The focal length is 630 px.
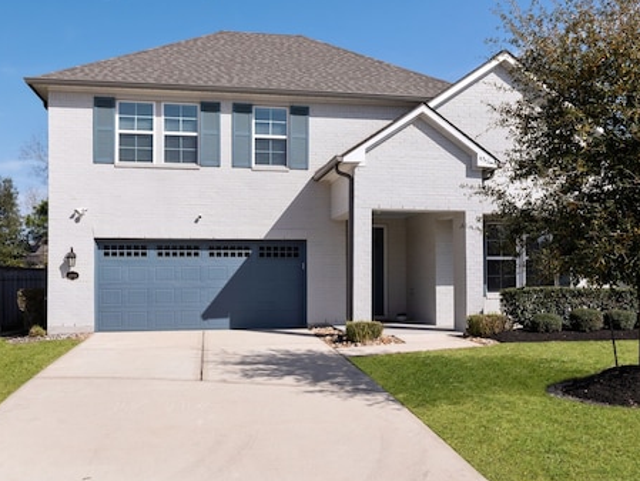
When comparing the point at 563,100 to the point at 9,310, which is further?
the point at 9,310

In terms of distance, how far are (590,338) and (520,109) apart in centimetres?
730

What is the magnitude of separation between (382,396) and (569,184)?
12.5ft

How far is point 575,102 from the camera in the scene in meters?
8.30

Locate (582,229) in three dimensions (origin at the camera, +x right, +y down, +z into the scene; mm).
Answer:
(3368, -146, 8047)

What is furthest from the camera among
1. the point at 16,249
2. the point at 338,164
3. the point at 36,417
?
the point at 16,249

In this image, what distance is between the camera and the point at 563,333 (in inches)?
577

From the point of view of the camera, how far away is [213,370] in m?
10.7

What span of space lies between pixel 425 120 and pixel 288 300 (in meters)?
5.97

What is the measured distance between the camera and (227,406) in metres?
8.28

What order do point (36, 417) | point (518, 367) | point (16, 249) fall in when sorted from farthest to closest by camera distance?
point (16, 249), point (518, 367), point (36, 417)

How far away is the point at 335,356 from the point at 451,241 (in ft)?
19.7

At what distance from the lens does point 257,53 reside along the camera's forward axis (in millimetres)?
18951

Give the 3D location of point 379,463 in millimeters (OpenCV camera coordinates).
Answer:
(571, 2111, 6054)

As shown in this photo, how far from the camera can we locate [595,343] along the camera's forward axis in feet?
45.0

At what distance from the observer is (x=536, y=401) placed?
825 cm

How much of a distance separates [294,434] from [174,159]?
11.0 metres

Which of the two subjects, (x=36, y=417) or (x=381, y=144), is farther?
(x=381, y=144)

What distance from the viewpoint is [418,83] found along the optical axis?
18.5 m

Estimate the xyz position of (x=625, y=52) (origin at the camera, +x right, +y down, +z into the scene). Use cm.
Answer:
(379, -234, 773)

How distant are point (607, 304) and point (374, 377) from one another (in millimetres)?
8685

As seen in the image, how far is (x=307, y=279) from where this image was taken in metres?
17.0
